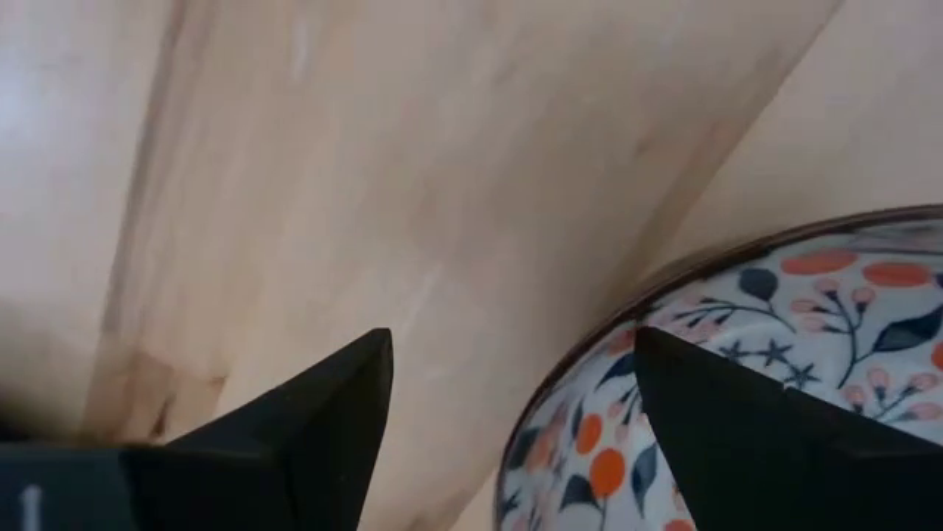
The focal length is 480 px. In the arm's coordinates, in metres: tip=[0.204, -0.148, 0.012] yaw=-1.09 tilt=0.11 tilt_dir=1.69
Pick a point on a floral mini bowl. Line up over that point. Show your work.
Floral mini bowl: at (814, 304)
Where the gripper would land: (521, 311)
Error right in the picture: about 0.065 m
Error up in the picture: about 0.011 m
Picture right, in the arm's axes = (cos(yaw), sin(yaw)) = (cos(-1.09), sin(-1.09)) = (0.462, -0.887)
Picture up, in the arm's axes = (-sin(yaw), cos(yaw)) = (0.887, 0.462)
Move = error right * picture right + error up * picture up = 0.065 * (0.462, -0.887) + 0.011 * (0.887, 0.462) = (0.040, -0.053) m
Goal = tip + move = (0.204, -0.148) + (0.040, -0.053) = (0.244, -0.201) m
Length of the move = sqrt(0.040^2 + (-0.053)^2) = 0.066 m
Lined up before moving (within 0.02 m)? 0.066 >= 0.02, so no
